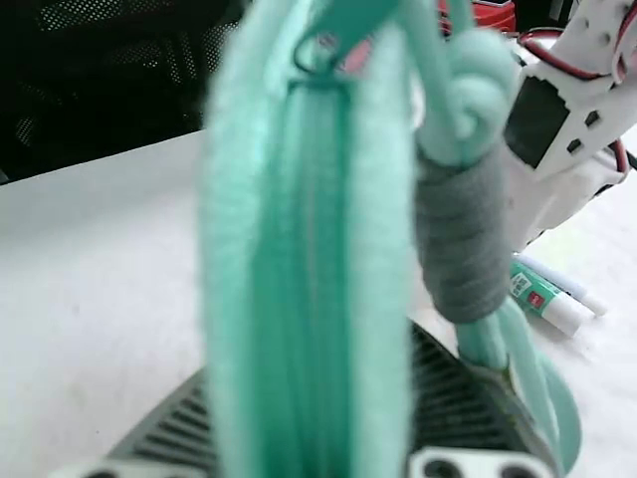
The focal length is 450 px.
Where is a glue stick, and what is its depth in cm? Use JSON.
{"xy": [531, 291], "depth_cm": 31.4}
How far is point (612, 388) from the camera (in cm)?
27.3
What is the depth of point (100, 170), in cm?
49.0
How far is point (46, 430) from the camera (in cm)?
29.3
